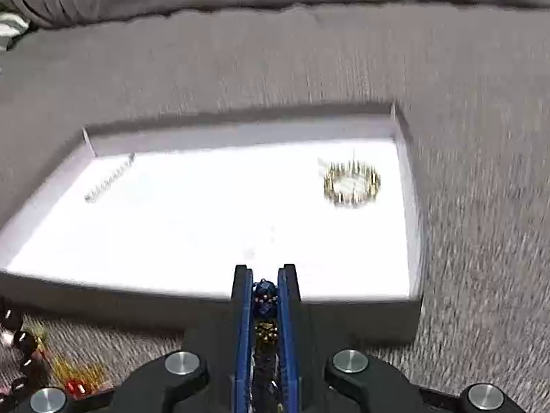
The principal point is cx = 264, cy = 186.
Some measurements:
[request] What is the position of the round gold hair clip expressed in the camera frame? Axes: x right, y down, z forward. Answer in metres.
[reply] (0.065, 0.005, 0.302)
